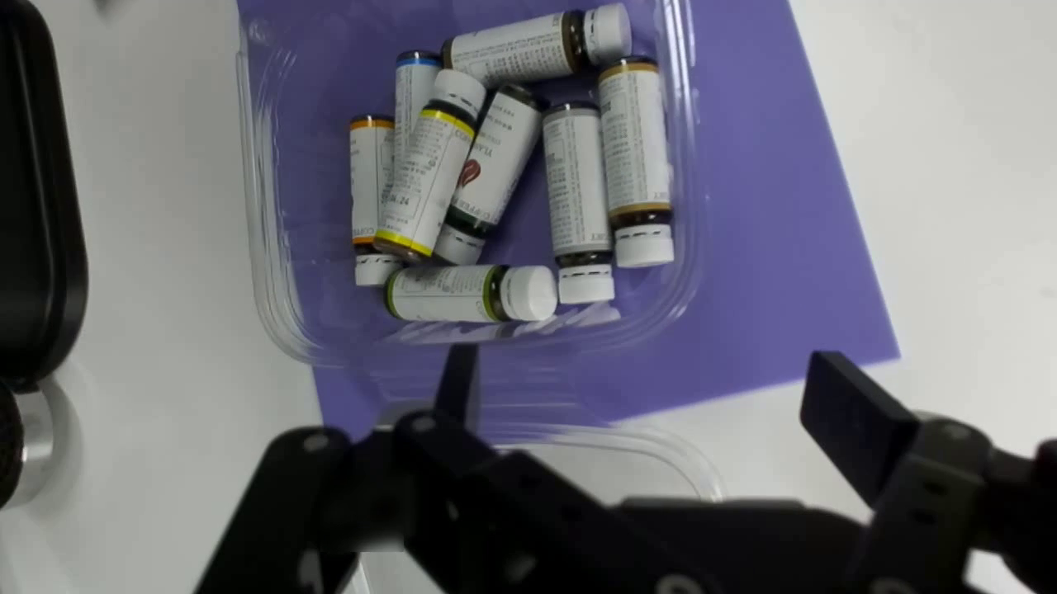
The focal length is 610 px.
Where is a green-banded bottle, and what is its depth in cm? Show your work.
Position in the image: (445, 294)
Endpoints: (471, 323), (472, 265)
Size in pixels = sqrt((472 - 471)^2 + (323 - 265)^2) = 58 px
Actual size ≈ 2.4 cm
Distance = focal length * actual size / size in pixels = 610 * 2.4 / 58 = 25.2 cm
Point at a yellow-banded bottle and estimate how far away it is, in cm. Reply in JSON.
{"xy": [429, 178], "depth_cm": 24.3}
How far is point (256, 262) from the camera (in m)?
0.337
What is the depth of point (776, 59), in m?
0.231
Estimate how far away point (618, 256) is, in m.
0.235
